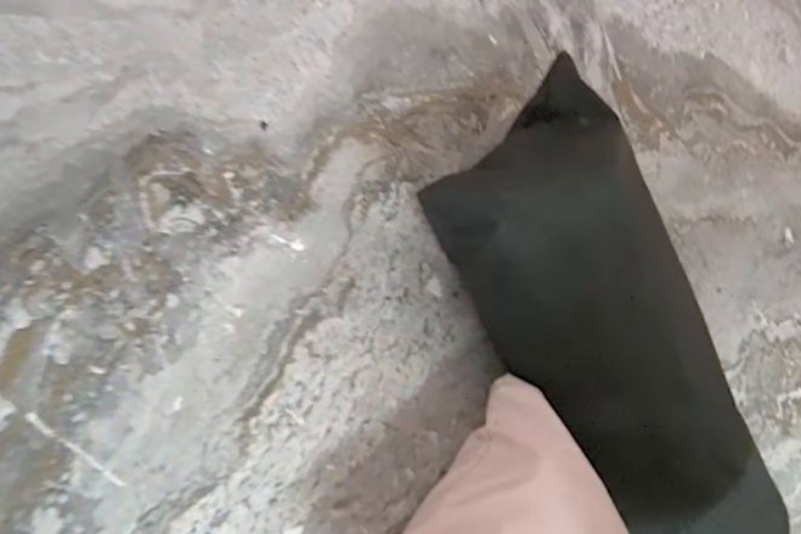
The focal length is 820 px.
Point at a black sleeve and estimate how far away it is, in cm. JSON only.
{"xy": [584, 307], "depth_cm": 23.1}
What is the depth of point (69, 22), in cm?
20.1
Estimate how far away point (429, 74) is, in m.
0.263
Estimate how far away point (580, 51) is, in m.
0.308
